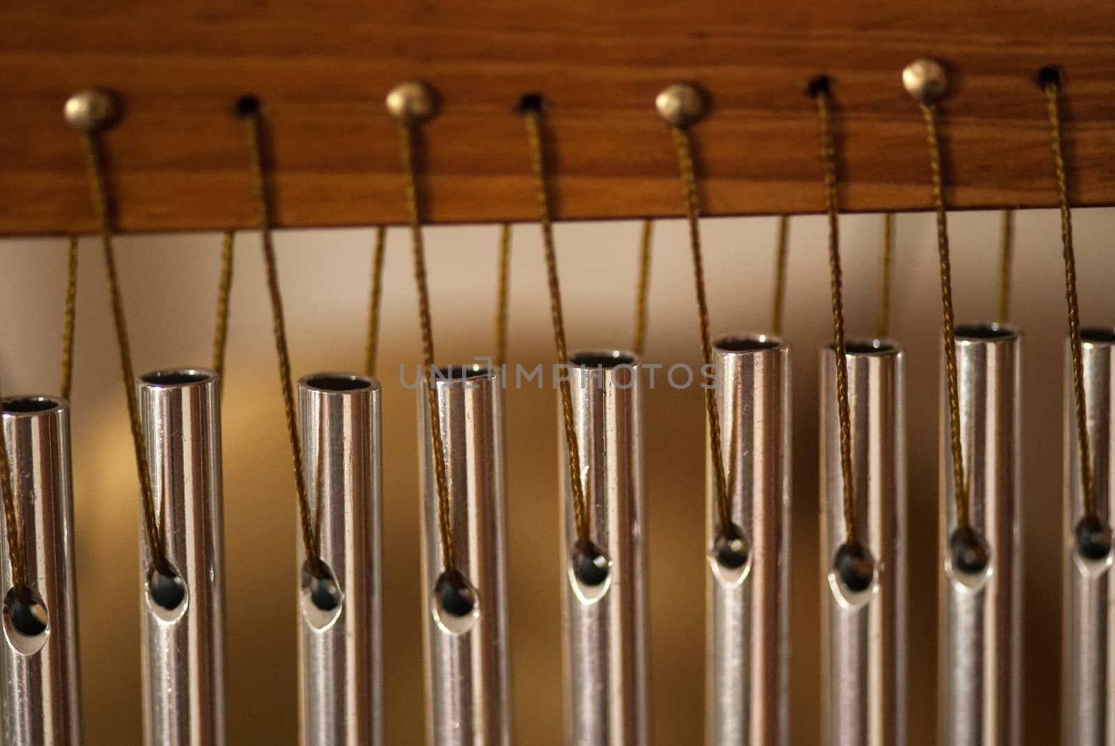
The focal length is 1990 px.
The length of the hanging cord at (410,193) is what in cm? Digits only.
5.6
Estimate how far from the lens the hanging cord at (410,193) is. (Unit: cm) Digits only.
22.8
